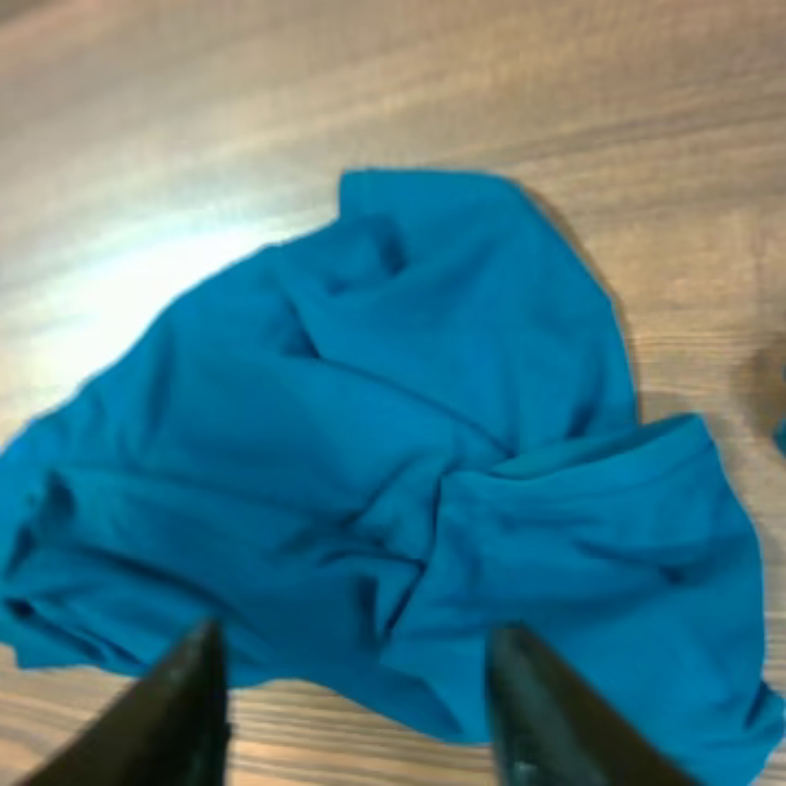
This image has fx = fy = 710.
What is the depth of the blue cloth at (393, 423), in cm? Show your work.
Real size ~ 33.1 cm
Endpoints: (346, 695), (438, 172)
Size in the image = sqrt((438 - 346)**2 + (695 - 172)**2) = 531 px
Depth = focal length * real size / size in the image = 710 * 33.1 / 531 = 44.3 cm
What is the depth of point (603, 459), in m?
0.37
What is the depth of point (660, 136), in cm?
40.5
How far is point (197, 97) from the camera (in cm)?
53.5
